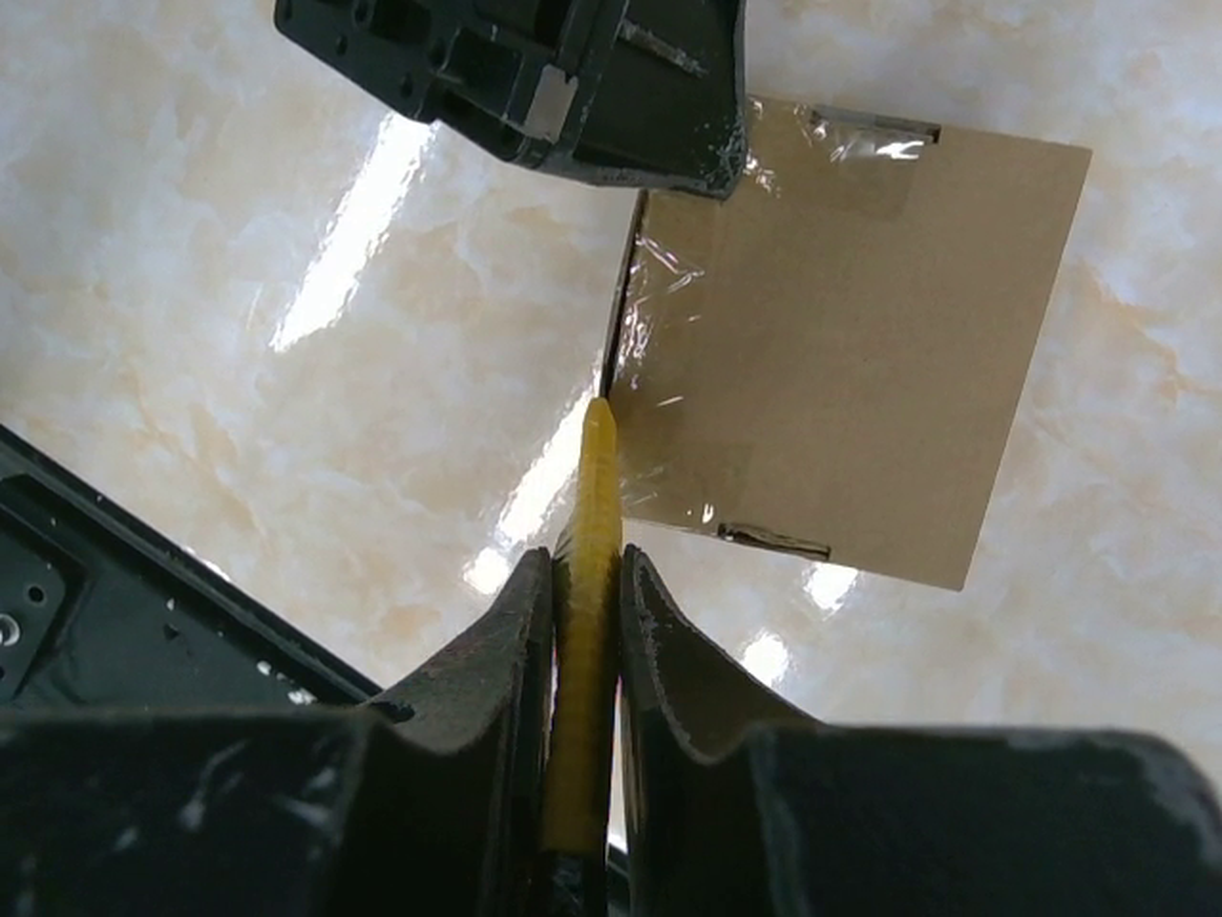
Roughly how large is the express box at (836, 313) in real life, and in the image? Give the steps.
True span ≈ 10.8 cm
Opposite edges: (785, 551), (880, 116)
Span in pixels = sqrt((880 - 785)^2 + (551 - 116)^2) = 445 px
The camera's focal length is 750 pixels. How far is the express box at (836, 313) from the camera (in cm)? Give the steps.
Distance from the camera = focal length * true span / span in pixels = 750 * 10.8 / 445 = 18.2 cm
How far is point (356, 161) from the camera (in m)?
0.252
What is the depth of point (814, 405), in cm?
18.9
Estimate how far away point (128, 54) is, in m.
0.254
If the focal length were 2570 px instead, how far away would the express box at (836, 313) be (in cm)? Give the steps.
Distance from the camera = focal length * true span / span in pixels = 2570 * 10.8 / 445 = 62.4 cm
